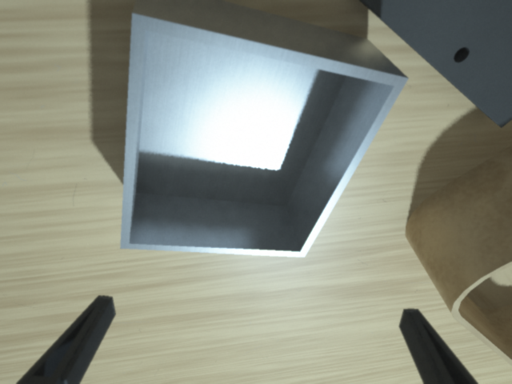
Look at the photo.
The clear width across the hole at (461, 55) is 0.6 cm.
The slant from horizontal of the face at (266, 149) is 0°.
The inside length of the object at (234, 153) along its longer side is 8.2 cm.
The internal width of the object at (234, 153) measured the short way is 7.3 cm.
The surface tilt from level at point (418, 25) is 0°.
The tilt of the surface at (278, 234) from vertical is 0°.
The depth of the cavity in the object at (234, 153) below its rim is 2.9 cm.
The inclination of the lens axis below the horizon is 46°.
